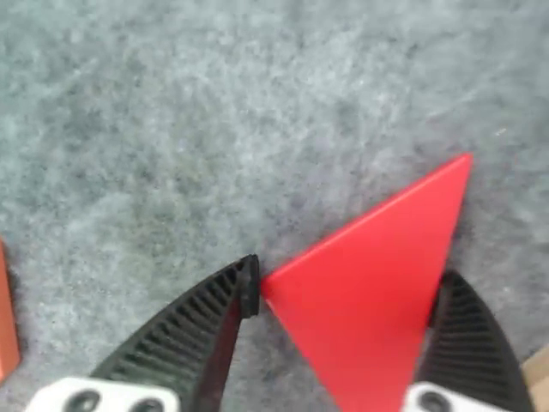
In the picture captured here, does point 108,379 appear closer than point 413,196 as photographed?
Yes

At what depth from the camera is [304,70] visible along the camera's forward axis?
10.7 centimetres

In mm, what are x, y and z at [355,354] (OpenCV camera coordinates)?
(22, 44, 116)

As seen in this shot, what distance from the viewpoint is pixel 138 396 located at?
0.07 metres

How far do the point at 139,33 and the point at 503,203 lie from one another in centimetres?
11.3

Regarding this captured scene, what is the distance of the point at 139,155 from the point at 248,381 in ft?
0.27

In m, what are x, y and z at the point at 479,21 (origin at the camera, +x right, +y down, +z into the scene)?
(0.050, -0.048, 0.100)

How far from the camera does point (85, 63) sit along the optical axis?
11.4 cm

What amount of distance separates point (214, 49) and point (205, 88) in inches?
0.43

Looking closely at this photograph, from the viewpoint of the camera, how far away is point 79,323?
0.13m

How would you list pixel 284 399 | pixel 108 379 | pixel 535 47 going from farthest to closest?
pixel 284 399 > pixel 535 47 > pixel 108 379

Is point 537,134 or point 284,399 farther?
point 284,399

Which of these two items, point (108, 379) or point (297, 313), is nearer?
point (108, 379)

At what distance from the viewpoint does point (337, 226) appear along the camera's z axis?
115 mm

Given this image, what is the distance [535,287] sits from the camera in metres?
0.11

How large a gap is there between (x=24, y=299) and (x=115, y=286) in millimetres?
36

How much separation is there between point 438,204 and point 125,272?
0.10 metres

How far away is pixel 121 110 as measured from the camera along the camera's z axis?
11.6 cm

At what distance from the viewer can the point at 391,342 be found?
0.11 meters

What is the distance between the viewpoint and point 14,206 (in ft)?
0.42

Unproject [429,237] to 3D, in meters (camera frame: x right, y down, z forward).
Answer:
(0.039, 0.008, 0.103)

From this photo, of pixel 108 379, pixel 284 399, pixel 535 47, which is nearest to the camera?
pixel 108 379
